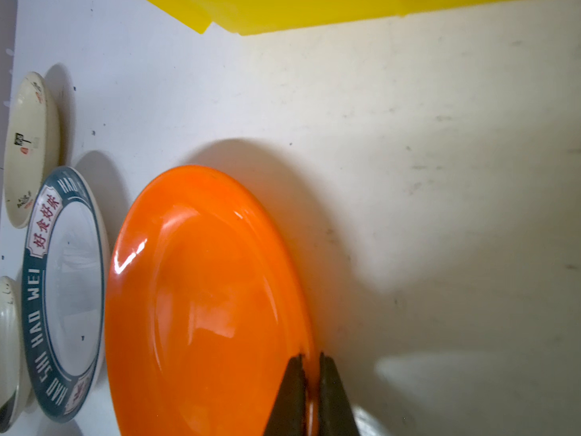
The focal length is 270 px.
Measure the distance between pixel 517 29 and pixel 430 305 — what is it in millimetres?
77

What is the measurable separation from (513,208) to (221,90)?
13.5 cm

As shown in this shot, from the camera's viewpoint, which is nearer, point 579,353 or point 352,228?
point 579,353

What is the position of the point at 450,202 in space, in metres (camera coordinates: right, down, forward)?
(0.049, -0.004, 0.078)

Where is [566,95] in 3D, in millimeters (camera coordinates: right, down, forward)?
(70, -29, 63)

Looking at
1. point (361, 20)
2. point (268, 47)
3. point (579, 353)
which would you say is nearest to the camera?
point (579, 353)

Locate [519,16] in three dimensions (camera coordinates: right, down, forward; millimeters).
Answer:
(63, -51, 68)

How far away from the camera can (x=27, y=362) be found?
262 millimetres

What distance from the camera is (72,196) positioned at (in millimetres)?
241

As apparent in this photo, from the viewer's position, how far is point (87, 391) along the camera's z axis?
0.187 m

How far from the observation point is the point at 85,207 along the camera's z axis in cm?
23.1

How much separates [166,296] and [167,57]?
0.452 ft

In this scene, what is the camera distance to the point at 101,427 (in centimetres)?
21.2

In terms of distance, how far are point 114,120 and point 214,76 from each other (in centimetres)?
12.0

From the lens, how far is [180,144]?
0.162 metres

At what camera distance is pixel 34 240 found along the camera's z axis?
0.279 meters

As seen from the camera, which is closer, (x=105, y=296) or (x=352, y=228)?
(x=352, y=228)

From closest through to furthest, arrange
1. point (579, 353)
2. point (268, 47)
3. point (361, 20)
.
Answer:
1. point (579, 353)
2. point (361, 20)
3. point (268, 47)

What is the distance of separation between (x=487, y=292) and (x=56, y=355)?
332 mm

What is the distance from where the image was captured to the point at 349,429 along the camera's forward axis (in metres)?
0.063

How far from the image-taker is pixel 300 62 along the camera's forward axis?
111mm

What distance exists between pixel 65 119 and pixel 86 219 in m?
0.125

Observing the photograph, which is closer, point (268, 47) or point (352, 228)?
point (352, 228)
